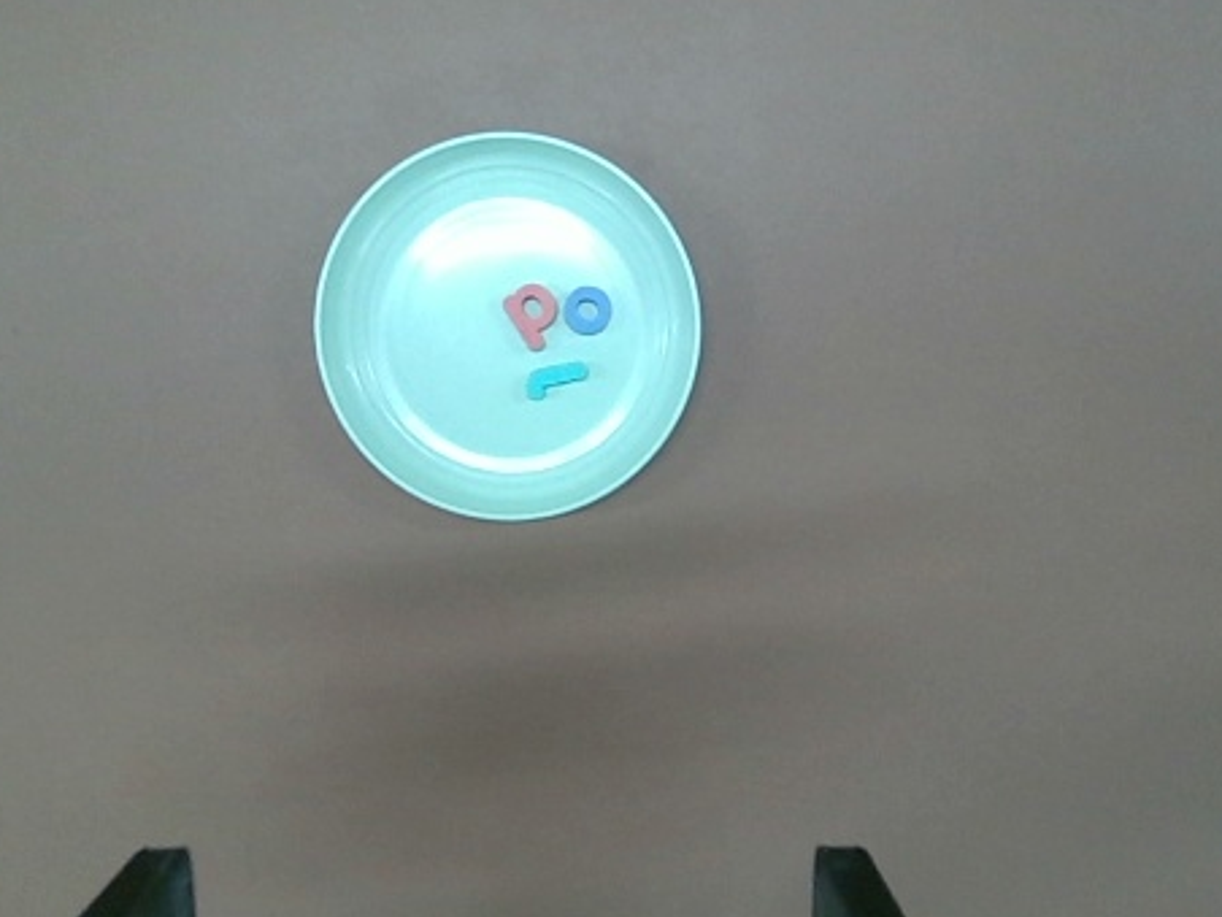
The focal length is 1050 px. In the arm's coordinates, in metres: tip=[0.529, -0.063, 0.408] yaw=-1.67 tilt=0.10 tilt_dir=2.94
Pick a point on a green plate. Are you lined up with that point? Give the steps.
Green plate: pixel (433, 409)
Going straight down, the gripper lands at: (561, 451)
Gap right in the picture ≈ -0.068 m
Gap up in the picture ≈ 0.023 m
Picture right, in the arm's axes = (cos(yaw), sin(yaw)) = (cos(-1.67), sin(-1.67)) = (-0.099, -0.995)
Picture up, in the arm's axes = (-sin(yaw), cos(yaw)) = (0.995, -0.099)
Move = gap right × picture right + gap up × picture up = -0.068 × (-0.099, -0.995) + 0.023 × (0.995, -0.099) = (0.030, 0.065) m
Goal = tip + move = (0.529, -0.063) + (0.030, 0.065) = (0.559, 0.002) m
Length of the move = √(0.030² + 0.065²) = 0.072 m
Lined up (within 0.02 m)? 0.072 ≥ 0.02, so no
